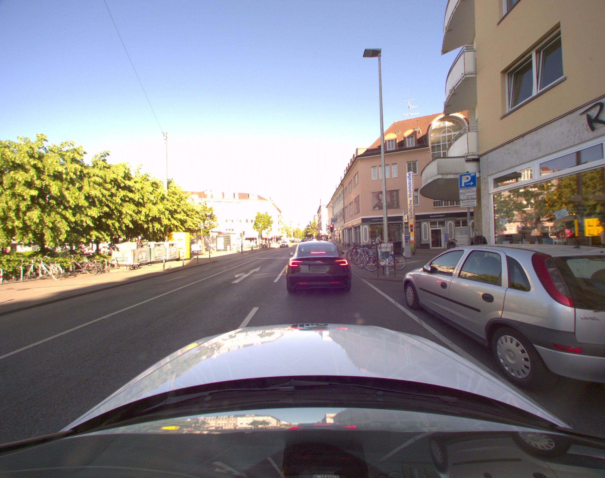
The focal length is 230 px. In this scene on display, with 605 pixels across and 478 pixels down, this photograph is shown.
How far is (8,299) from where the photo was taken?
22.6 ft

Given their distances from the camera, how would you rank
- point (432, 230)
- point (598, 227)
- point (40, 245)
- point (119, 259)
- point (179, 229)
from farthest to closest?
point (432, 230) > point (179, 229) > point (119, 259) > point (40, 245) > point (598, 227)

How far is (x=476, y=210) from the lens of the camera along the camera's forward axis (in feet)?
35.6

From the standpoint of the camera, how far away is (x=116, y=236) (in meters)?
14.2

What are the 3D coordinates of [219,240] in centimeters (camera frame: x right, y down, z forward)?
(-1421, 46, 3682)

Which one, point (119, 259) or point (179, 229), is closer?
point (119, 259)

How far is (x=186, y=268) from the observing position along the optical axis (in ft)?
47.4

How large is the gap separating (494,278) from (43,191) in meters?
16.9

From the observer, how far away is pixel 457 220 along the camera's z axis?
91.4ft

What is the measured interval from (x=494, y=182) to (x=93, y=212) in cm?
1831

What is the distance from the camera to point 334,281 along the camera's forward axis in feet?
19.1

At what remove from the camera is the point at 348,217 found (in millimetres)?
35790

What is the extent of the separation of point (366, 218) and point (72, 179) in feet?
81.1

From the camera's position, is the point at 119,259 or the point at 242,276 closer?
the point at 242,276

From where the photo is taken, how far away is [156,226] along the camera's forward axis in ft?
55.7

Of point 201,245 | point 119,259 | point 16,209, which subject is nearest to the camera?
point 16,209

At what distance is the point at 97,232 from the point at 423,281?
16.6 m

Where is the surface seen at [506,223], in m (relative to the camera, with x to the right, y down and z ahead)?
(6.80, -0.49, 7.72)

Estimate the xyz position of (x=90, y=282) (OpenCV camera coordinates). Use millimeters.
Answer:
(-9133, 1893, 9557)

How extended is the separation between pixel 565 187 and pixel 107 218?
26413 mm

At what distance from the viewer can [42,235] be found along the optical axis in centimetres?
1171

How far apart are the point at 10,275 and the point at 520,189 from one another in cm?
2103

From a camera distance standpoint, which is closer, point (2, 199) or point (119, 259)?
point (2, 199)
